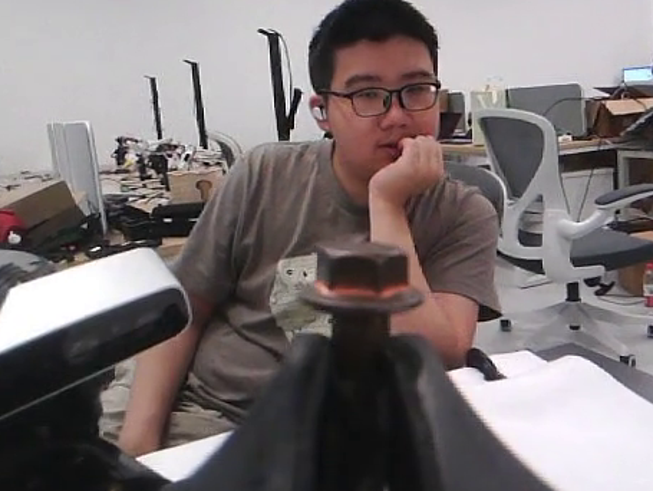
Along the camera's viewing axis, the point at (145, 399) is 0.88m out.
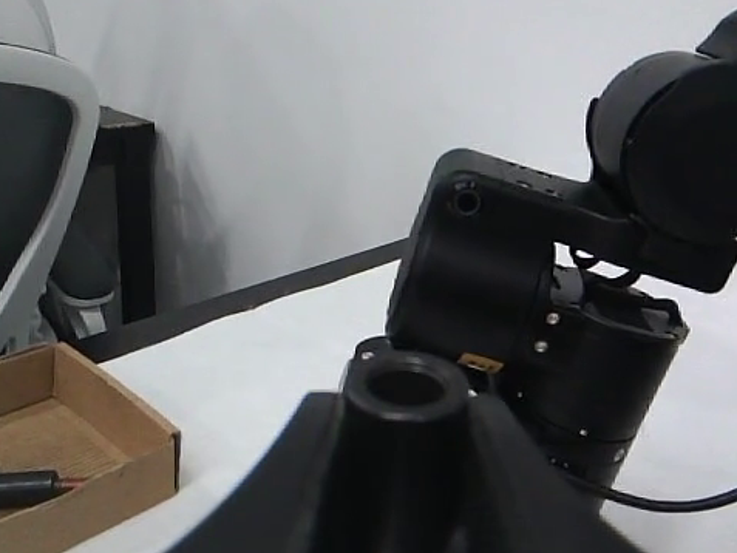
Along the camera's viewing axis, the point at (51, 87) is 0.66m out.
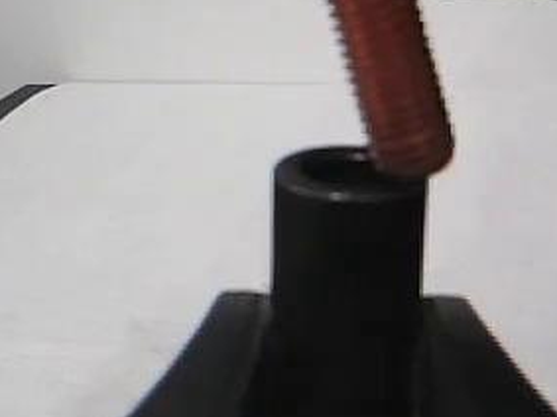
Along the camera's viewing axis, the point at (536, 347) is 0.45m out.
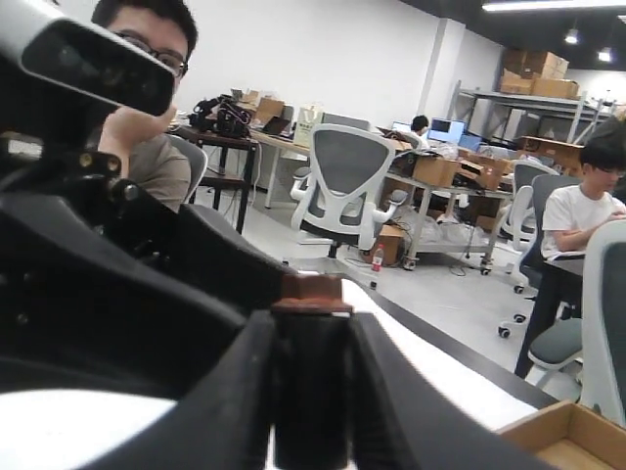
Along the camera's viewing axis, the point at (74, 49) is 0.17m out.
